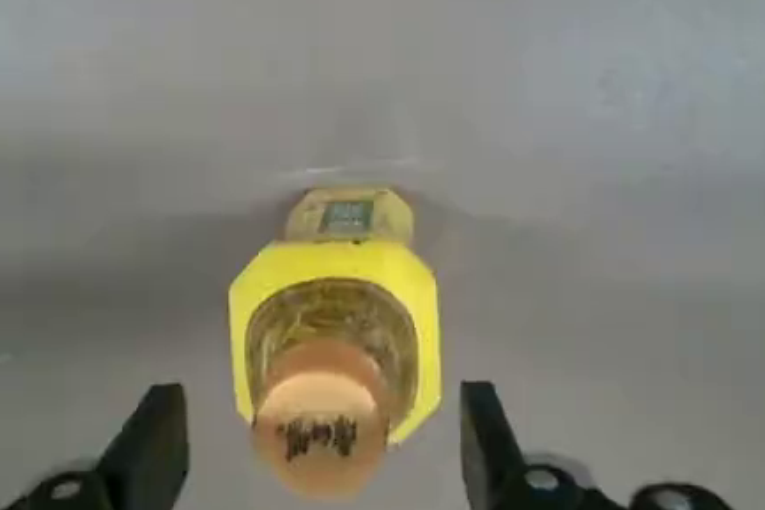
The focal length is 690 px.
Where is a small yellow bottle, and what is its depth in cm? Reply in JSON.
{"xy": [333, 309], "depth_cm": 17.6}
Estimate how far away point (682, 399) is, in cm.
36.1
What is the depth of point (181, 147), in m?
0.352
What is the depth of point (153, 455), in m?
0.125
